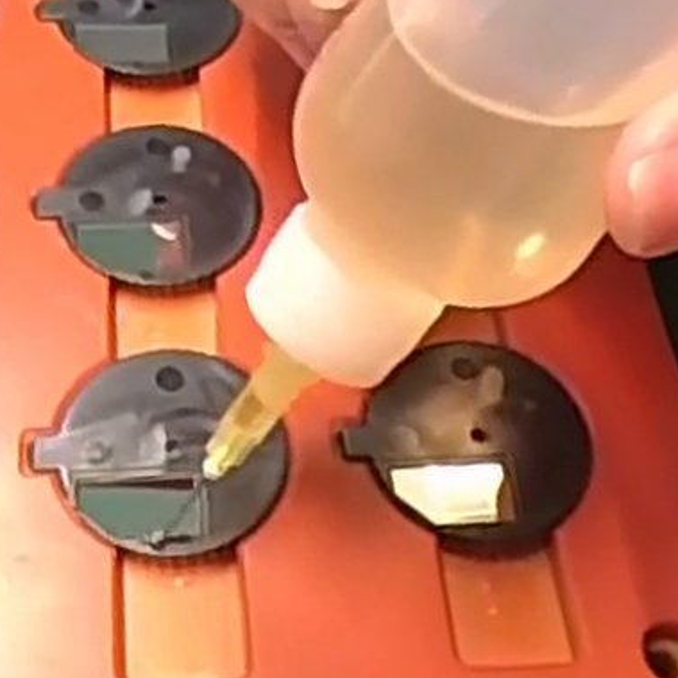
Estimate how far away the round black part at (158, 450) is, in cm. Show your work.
Opposite edges: (24, 453), (290, 453)
Actual size ~ 3.3 cm
Size in pixels = 290 - 24 = 266 px
Focal length ~ 1400 px
Depth = focal length * actual size / size in pixels = 1400 * 3.3 / 266 = 17.4 cm
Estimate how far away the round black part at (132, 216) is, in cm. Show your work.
Opposite edges: (32, 206), (260, 206)
Actual size ~ 3.3 cm
Size in pixels = 260 - 32 = 228 px
Depth = focal length * actual size / size in pixels = 1400 * 3.3 / 228 = 20.3 cm
